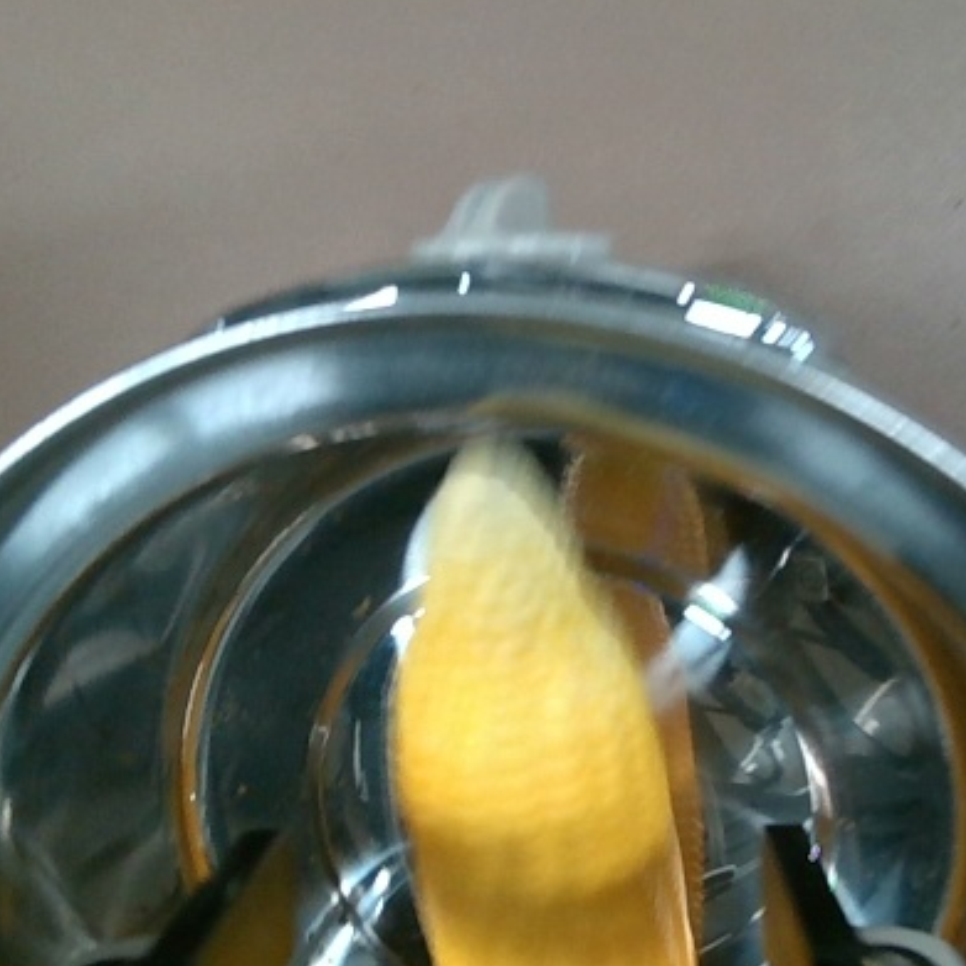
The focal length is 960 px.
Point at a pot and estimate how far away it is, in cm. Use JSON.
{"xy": [117, 441], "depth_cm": 14.6}
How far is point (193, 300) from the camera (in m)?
0.283
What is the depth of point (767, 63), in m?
0.243
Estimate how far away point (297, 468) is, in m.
0.169
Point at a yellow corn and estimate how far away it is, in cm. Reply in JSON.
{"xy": [537, 774], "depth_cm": 16.9}
